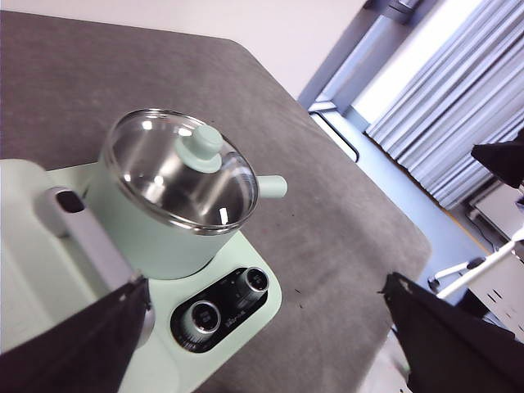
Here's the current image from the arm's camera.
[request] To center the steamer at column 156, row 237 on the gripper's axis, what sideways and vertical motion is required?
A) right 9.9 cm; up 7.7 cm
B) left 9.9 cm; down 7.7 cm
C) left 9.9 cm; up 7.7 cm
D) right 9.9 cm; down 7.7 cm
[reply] B
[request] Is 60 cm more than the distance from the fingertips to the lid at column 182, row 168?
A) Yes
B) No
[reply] A
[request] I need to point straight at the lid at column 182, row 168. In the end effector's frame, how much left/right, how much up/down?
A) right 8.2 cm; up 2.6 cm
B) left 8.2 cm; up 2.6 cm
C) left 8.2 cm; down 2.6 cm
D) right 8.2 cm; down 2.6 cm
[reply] C
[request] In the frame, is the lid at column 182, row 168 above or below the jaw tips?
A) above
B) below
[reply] A
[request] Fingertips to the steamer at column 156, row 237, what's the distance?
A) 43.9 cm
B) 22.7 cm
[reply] B
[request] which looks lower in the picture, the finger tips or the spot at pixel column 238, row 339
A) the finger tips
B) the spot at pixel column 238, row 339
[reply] B
